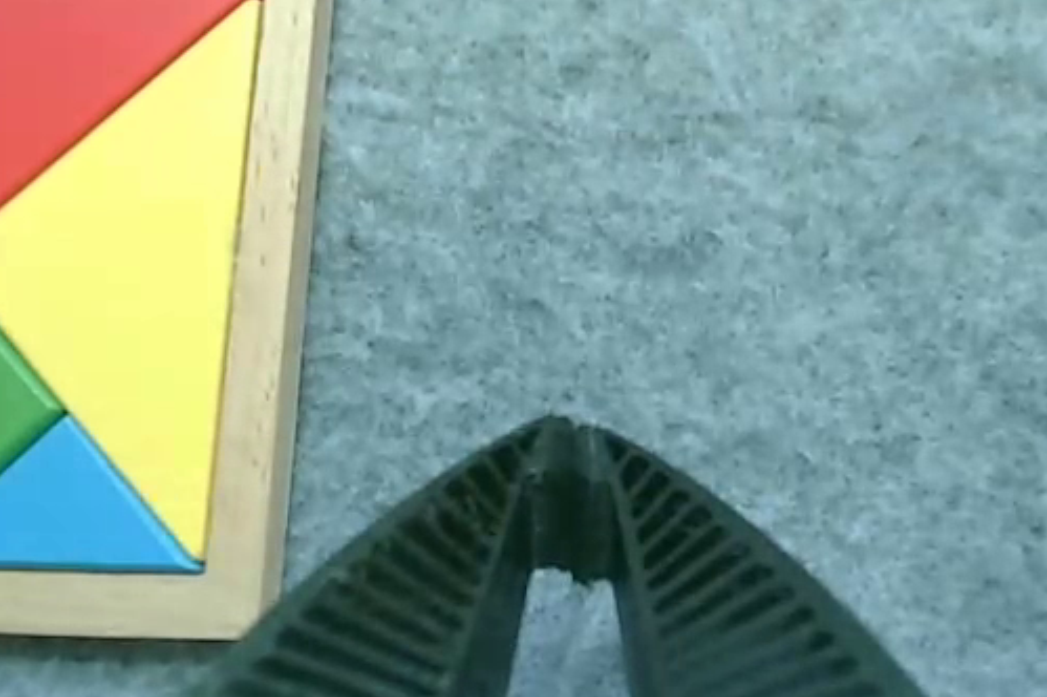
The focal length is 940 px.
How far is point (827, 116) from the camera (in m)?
0.166
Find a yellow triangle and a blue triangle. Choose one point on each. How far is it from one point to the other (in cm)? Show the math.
Yellow triangle: at (99, 267), depth ≈ 15.5 cm
Blue triangle: at (61, 513), depth ≈ 14.7 cm
Gap in the image plane ≈ 3.8 cm
Depth gap = 15.5 - 14.7 = 0.8 cm
Straight-line distance = √(gap in the image plane² + depth gap²) = √(3.8² + 0.8²) = 3.9 cm
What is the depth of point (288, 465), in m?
0.156
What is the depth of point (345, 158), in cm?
16.8
